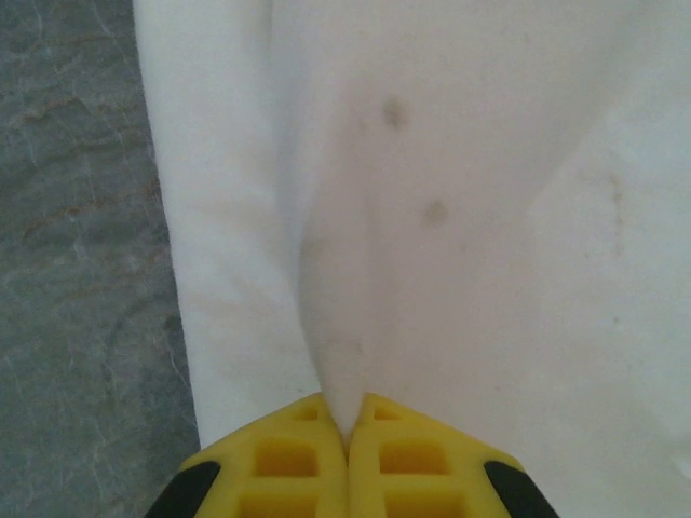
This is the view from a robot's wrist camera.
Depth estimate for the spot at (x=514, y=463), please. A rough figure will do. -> 6 cm
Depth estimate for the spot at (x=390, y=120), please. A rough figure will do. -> 15 cm
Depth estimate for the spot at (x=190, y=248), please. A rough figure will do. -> 13 cm
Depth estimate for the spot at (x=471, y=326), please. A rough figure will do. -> 15 cm
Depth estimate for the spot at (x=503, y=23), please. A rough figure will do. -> 16 cm
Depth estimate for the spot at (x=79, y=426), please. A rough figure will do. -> 13 cm
